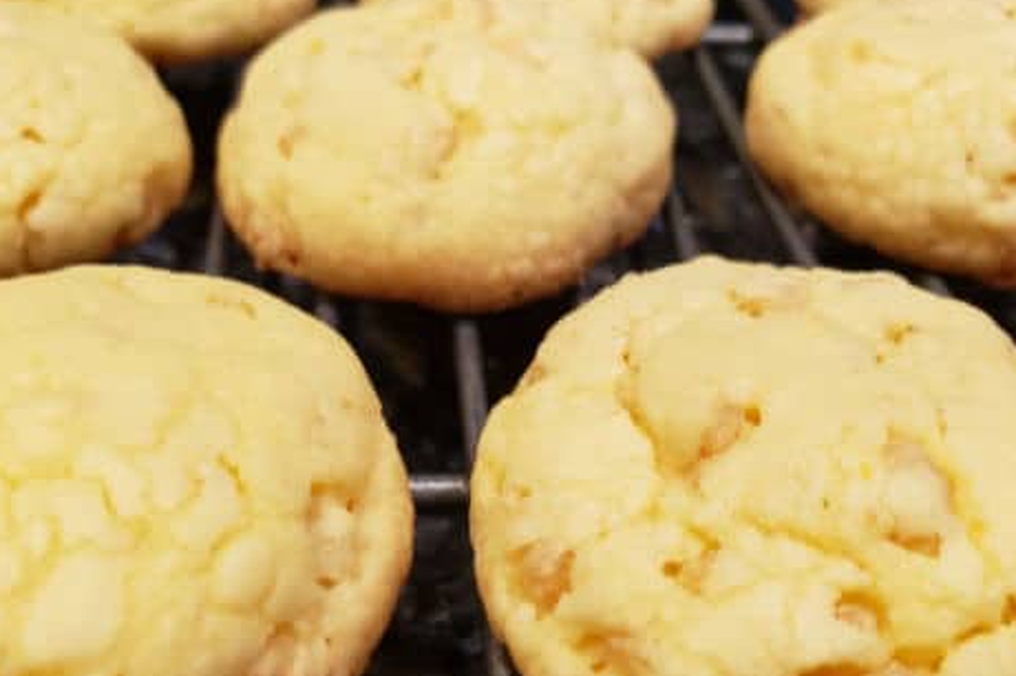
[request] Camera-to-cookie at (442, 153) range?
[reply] 238 mm
